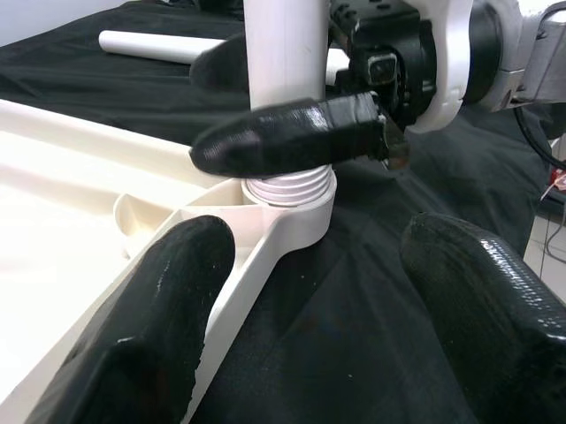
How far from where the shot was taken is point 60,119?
22.8 cm

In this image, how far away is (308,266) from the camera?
188 millimetres

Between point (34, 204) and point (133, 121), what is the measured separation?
0.360 feet

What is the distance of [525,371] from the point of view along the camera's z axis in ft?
0.189

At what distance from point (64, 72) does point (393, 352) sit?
384mm

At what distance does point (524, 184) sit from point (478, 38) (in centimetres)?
14.3

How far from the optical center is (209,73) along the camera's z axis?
0.618 feet

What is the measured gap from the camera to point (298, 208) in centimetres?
17.5

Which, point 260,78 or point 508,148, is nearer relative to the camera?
point 260,78

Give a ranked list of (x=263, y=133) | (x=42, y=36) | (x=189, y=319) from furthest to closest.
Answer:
(x=42, y=36), (x=263, y=133), (x=189, y=319)

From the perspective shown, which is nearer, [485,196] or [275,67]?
[275,67]

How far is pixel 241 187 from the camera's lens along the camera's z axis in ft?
0.617

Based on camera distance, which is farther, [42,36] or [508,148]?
[42,36]

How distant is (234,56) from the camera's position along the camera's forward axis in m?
0.185

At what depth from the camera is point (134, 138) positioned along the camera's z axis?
0.216 meters

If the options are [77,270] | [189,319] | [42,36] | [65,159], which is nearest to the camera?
[189,319]

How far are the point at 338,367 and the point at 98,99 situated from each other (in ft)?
0.970

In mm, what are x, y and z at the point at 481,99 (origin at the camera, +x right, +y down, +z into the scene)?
(90, -51, 166)

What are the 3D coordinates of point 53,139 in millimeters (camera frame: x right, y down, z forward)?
(-153, -47, 235)

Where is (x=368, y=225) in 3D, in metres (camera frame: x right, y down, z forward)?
(0.047, 0.009, 0.209)

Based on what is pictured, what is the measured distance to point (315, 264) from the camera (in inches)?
7.45

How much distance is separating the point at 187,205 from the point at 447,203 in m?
0.158

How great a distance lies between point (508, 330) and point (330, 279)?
0.124 metres
